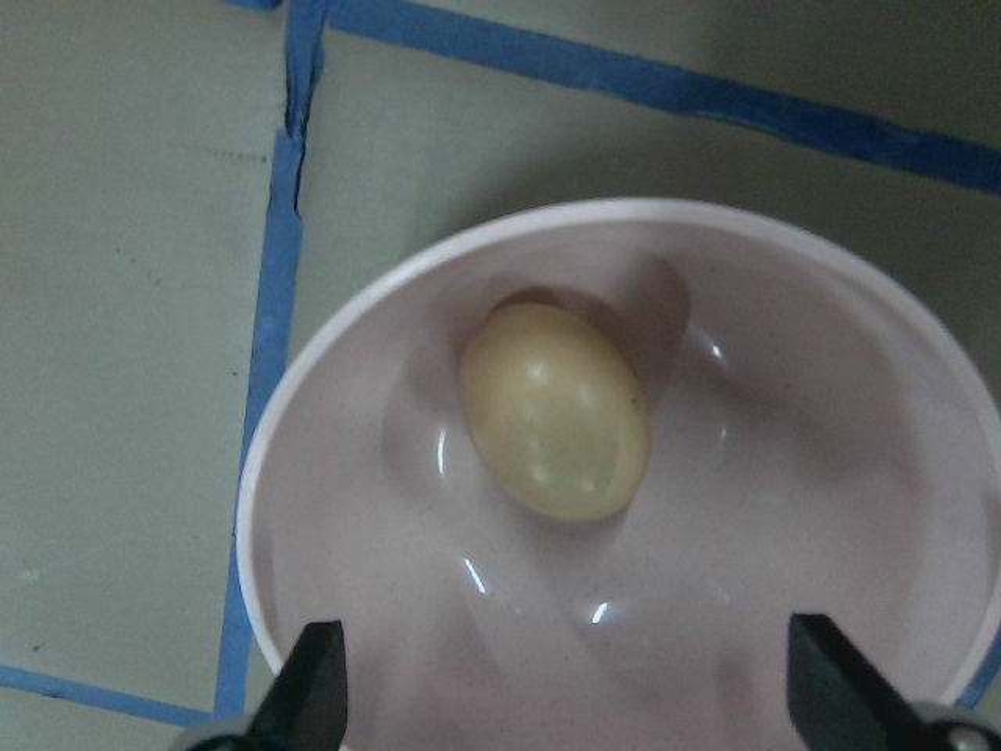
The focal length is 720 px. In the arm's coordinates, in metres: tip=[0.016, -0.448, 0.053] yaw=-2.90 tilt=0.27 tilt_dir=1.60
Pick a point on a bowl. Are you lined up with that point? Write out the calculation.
Bowl: pixel (821, 477)
Spot straight below the gripper: (558, 511)
Offset right in the picture ≈ 0.064 m
Offset up in the picture ≈ 0.023 m
Picture right, in the arm's axes = (cos(yaw), sin(yaw)) = (cos(-2.90), sin(-2.90)) = (-0.971, -0.239)
Picture up, in the arm's axes = (-sin(yaw), cos(yaw)) = (0.239, -0.971)
Move = offset right · picture right + offset up · picture up = 0.064 · (-0.971, -0.239) + 0.023 · (0.239, -0.971) = (-0.057, -0.038) m
New position = tip + move = (0.016, -0.448) + (-0.057, -0.038) = (-0.041, -0.486) m
Distance to move = √((-0.057)² + (-0.038)²) = 0.069 m
Lined up (within 0.02 m)? 0.069 ≥ 0.02, so no
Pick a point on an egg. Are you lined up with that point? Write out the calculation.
Egg: pixel (554, 406)
Spot straight below the gripper: (558, 511)
Offset right in the picture ≈ -0.002 m
Offset up in the picture ≈ 0.044 m
Picture right, in the arm's axes = (cos(yaw), sin(yaw)) = (cos(-2.90), sin(-2.90)) = (-0.971, -0.239)
Picture up, in the arm's axes = (-sin(yaw), cos(yaw)) = (0.239, -0.971)
Move = offset right · picture right + offset up · picture up = -0.002 · (-0.971, -0.239) + 0.044 · (0.239, -0.971) = (0.012, -0.042) m
New position = tip + move = (0.016, -0.448) + (0.012, -0.042) = (0.028, -0.490) m
Distance to move = √(0.012² + (-0.042)²) = 0.044 m
Lined up (within 0.02 m)? 0.044 ≥ 0.02, so no
